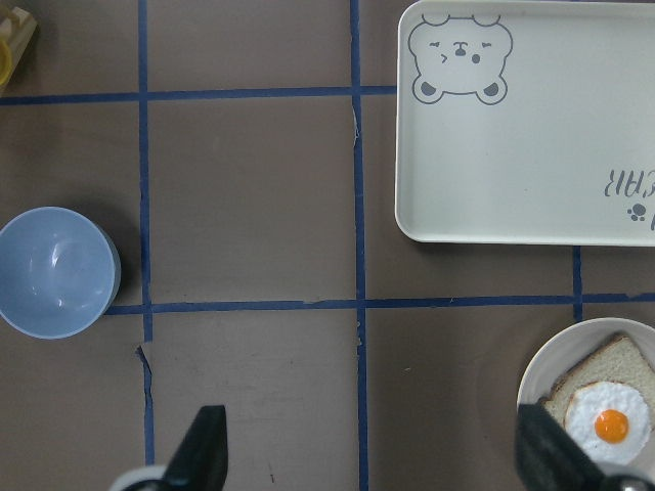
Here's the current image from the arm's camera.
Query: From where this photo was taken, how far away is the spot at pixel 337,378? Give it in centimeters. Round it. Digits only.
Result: 53
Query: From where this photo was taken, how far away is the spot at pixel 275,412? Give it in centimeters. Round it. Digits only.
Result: 53
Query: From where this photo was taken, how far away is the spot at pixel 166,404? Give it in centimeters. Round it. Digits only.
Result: 53
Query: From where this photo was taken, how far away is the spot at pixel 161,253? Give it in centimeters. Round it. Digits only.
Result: 53
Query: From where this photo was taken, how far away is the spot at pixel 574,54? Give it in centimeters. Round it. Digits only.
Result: 52
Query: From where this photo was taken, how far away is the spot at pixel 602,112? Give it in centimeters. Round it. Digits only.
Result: 52
